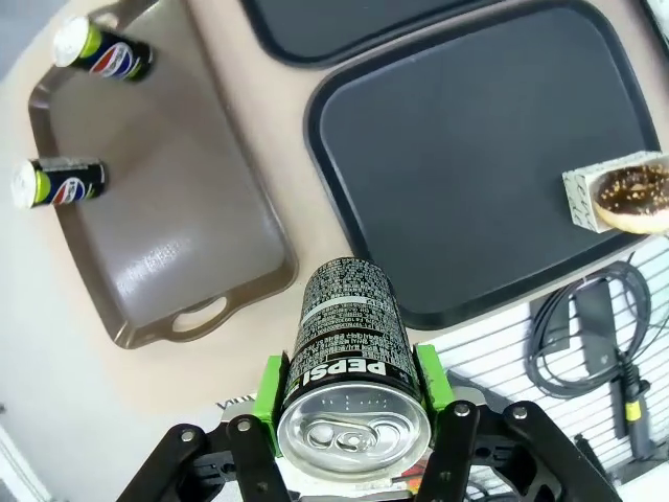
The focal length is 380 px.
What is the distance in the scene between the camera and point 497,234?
1.110 ft

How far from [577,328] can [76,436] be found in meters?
0.931

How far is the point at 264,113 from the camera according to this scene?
0.350m

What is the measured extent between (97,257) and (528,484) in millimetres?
503

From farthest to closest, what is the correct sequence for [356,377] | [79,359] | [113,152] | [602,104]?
[79,359] > [113,152] > [602,104] > [356,377]

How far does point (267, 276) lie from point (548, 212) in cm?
28.9

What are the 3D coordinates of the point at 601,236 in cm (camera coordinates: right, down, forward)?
(27.2, -2.0, 31.8)

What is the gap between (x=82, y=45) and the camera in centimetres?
24.3

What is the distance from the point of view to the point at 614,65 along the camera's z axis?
0.273 m

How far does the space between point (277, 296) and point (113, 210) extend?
230 millimetres

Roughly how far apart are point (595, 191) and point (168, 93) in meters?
0.430

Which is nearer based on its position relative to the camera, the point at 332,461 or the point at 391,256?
the point at 332,461

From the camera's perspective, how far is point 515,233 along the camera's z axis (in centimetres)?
33.5

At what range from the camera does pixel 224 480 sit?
0.095 meters

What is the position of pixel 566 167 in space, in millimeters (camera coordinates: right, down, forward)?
(223, -85, 311)

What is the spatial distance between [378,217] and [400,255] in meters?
0.043

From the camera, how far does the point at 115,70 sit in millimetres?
306

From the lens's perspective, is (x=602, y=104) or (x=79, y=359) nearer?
(x=602, y=104)

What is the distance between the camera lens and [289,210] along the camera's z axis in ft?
1.212

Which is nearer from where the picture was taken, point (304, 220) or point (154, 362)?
point (304, 220)

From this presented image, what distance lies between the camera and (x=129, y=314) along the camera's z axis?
43.8 centimetres

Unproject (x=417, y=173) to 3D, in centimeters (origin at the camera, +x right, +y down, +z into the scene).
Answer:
(7.7, -7.7, 33.8)

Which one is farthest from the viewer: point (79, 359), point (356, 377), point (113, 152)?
point (79, 359)
